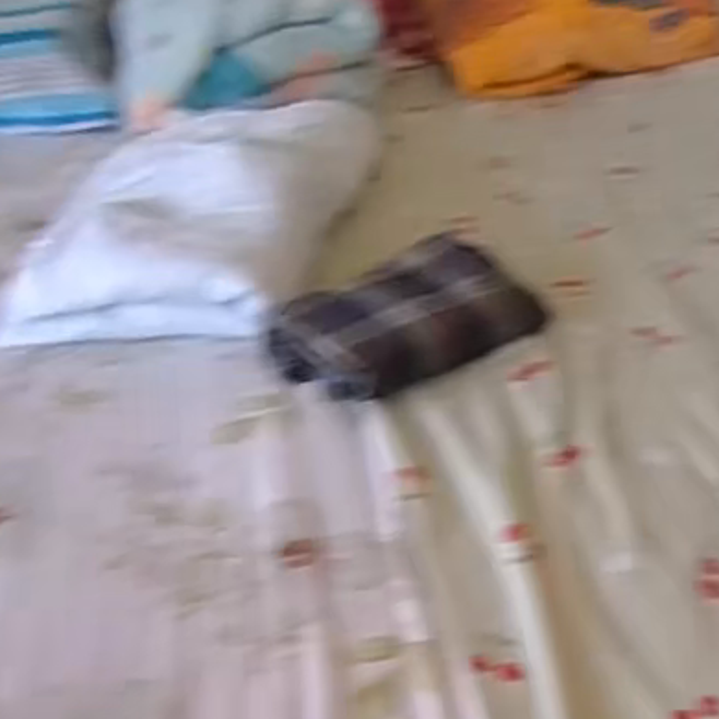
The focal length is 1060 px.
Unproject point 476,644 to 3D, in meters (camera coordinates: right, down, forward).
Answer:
(0.089, 0.215, 0.778)

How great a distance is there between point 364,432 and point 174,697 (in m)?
0.33

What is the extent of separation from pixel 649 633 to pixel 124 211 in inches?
28.02

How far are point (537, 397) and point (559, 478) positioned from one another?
11.5cm

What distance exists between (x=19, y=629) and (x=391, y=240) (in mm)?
691

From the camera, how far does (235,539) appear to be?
89.3 centimetres

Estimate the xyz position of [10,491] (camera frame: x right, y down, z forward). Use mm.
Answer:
(-303, 116, 931)

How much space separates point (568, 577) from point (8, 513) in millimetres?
478

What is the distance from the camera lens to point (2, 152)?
158.9 cm

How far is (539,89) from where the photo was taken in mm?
1729

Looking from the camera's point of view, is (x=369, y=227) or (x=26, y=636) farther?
(x=369, y=227)

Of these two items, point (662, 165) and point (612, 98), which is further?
point (612, 98)

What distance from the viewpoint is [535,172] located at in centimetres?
146.9

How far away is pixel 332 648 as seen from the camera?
2.568 ft

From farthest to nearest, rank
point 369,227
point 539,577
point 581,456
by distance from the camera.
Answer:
1. point 369,227
2. point 581,456
3. point 539,577

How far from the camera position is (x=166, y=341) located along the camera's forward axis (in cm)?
117.0

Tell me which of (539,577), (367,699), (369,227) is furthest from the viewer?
(369,227)

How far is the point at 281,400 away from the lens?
1.04 meters

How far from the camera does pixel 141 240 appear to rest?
44.90 inches

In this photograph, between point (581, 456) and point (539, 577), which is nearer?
point (539, 577)

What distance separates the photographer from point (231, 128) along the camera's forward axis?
1466 mm

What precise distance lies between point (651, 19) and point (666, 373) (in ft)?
3.03

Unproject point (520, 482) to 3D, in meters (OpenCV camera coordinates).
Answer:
(0.142, 0.108, 0.913)
